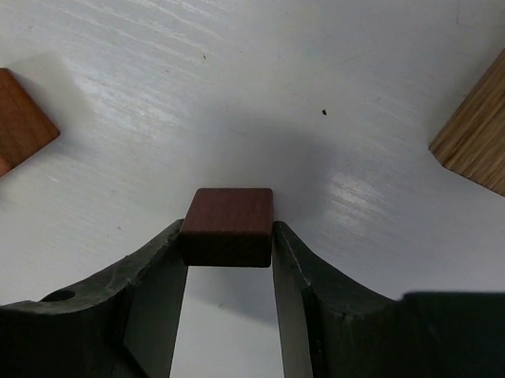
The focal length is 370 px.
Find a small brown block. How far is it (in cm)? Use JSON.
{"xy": [226, 232], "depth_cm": 12.1}
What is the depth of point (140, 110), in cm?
13.3
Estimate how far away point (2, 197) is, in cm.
15.8
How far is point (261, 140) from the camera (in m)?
0.134
